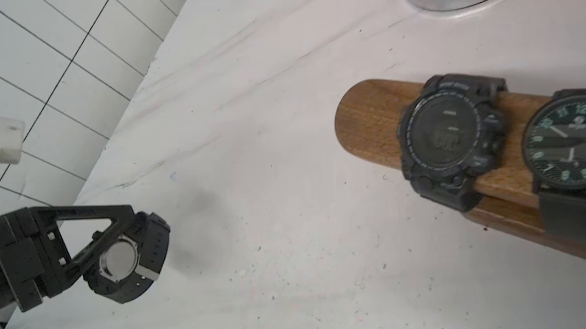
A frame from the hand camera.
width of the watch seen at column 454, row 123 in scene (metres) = 0.053
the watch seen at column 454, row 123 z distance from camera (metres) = 0.187
